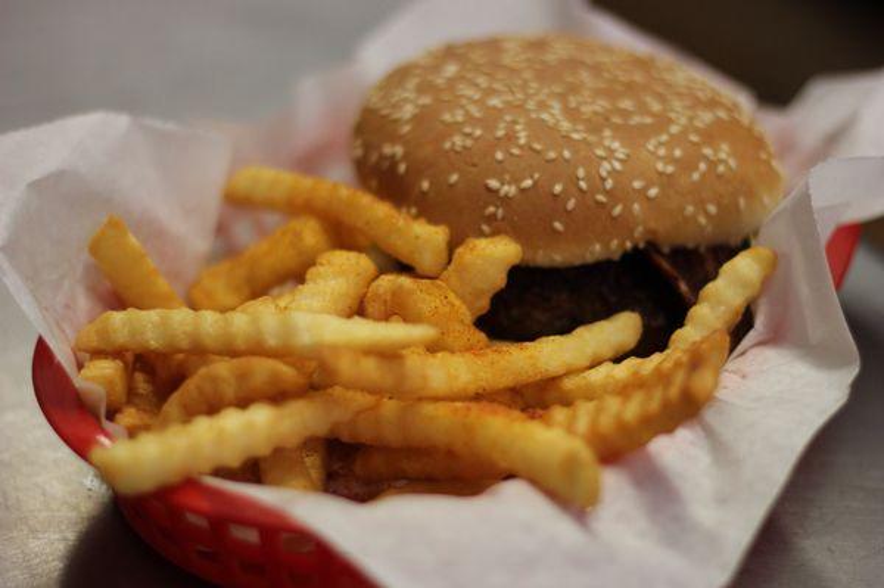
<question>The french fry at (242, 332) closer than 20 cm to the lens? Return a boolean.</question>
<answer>False</answer>
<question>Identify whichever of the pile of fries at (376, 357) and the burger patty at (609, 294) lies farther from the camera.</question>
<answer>The burger patty.</answer>
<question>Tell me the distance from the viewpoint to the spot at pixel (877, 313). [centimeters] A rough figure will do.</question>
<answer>45 cm.</answer>
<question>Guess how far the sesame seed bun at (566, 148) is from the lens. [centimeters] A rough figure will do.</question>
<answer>38 cm.</answer>
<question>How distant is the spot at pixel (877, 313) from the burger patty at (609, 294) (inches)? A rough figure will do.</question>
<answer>4 in.</answer>
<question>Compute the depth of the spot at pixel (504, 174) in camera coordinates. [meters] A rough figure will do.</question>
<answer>0.38 m.</answer>
